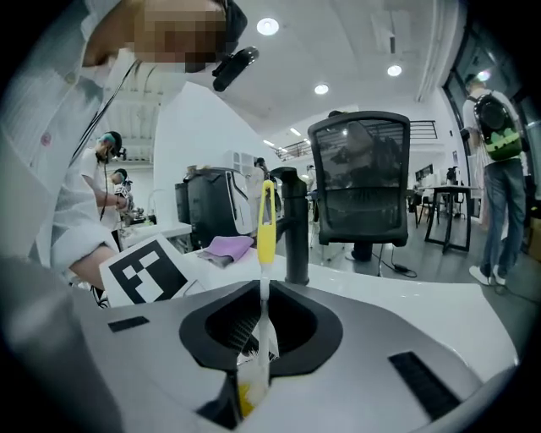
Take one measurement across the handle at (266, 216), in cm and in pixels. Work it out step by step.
Real size ≈ 7.8 cm
Edge pixels: (266, 180), (266, 263)
Apparent size = 263 - 180 = 83 px
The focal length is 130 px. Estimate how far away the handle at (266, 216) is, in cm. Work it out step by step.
Distance = focal length × real size / apparent size = 130 × 7.8 / 83 = 12.2 cm
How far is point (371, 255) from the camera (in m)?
1.045
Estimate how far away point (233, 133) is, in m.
2.780
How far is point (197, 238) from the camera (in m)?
1.342
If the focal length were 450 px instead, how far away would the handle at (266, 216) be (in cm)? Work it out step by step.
Distance = focal length × real size / apparent size = 450 × 7.8 / 83 = 42.3 cm
